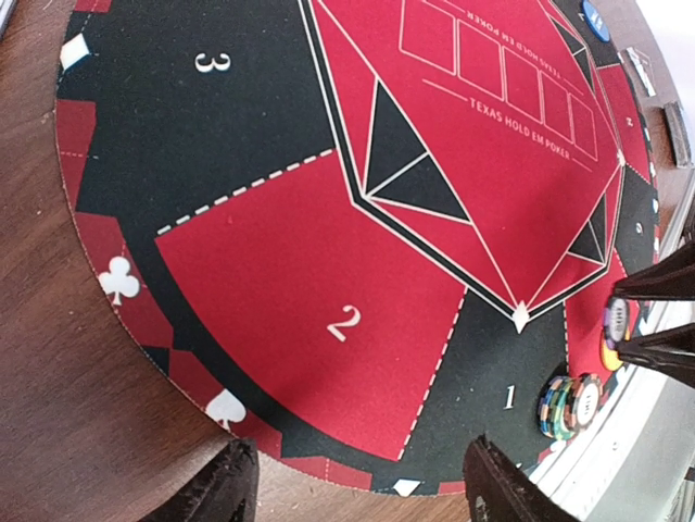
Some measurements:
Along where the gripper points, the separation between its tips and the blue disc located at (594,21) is 11 in.
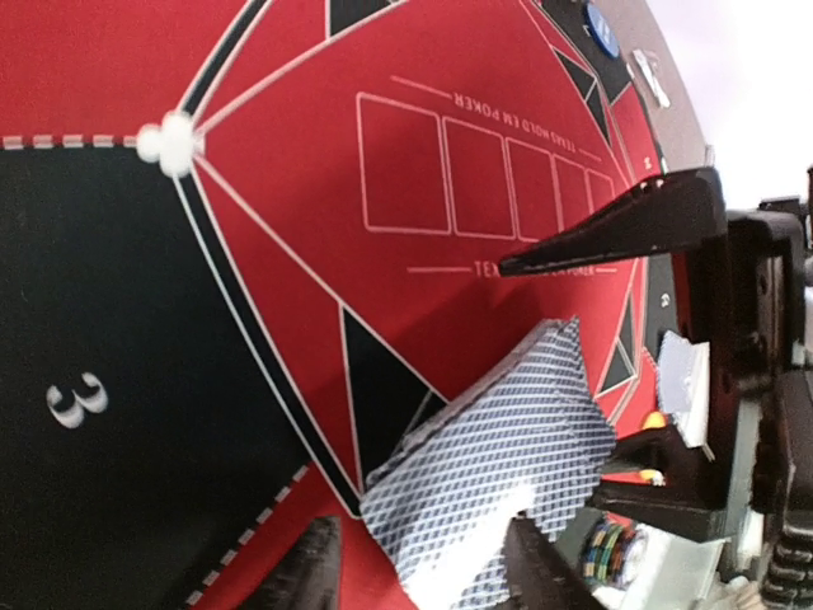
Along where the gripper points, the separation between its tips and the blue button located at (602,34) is 11 in.
